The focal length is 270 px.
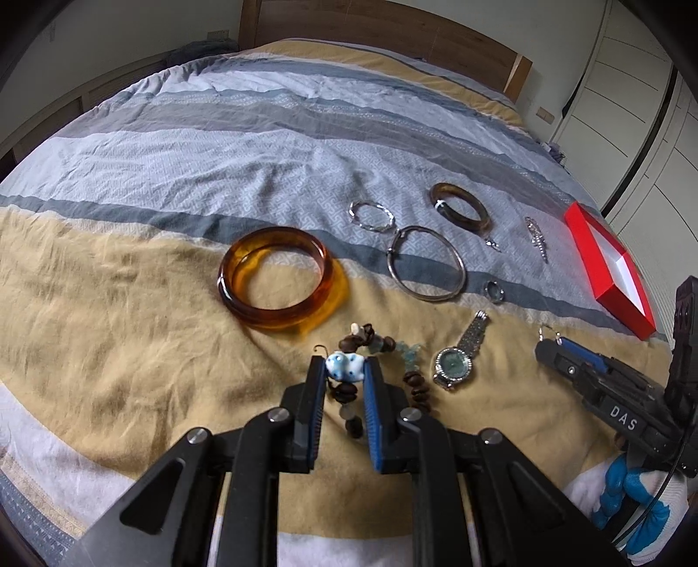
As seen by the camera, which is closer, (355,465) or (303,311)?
(355,465)

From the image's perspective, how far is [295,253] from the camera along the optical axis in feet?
0.60

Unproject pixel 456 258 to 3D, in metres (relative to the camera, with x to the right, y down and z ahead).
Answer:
(0.095, -0.030, 0.215)

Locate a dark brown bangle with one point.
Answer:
(462,217)

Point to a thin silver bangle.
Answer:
[458,266]

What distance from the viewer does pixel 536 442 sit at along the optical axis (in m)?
0.13

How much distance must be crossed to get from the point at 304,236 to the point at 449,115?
0.73 m

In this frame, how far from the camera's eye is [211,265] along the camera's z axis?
0.530ft

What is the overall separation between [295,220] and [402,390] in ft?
0.51

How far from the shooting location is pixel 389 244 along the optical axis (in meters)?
0.21

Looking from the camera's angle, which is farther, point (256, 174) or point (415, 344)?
point (256, 174)

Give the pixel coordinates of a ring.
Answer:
(495, 291)

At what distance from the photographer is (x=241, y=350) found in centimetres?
13.1

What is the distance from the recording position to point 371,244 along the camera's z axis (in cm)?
20.4

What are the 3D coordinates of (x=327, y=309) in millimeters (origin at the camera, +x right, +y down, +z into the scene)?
(-11, 10, 163)

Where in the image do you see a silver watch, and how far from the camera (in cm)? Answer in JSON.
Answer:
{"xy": [453, 364], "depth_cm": 15.4}

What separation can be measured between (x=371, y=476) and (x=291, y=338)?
0.09 m

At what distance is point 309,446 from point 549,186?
725 millimetres

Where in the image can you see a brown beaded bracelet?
[416, 392]

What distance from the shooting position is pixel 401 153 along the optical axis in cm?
29.9

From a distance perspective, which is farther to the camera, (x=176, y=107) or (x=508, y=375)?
(x=176, y=107)

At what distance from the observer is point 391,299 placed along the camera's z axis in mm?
176

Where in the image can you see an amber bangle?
(227, 279)
